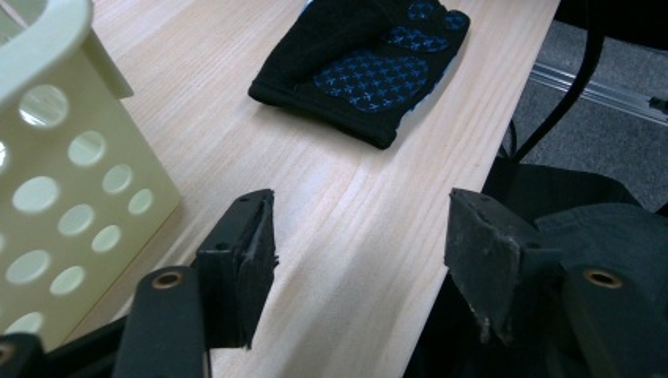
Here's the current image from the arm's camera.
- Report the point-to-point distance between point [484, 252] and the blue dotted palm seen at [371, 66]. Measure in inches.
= 4.7
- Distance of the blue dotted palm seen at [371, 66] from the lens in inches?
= 6.6
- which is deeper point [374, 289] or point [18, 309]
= point [374, 289]
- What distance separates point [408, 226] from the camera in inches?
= 5.3
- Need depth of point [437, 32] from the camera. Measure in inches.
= 7.3
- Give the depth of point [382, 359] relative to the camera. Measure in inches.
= 4.4
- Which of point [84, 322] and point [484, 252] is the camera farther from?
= point [84, 322]
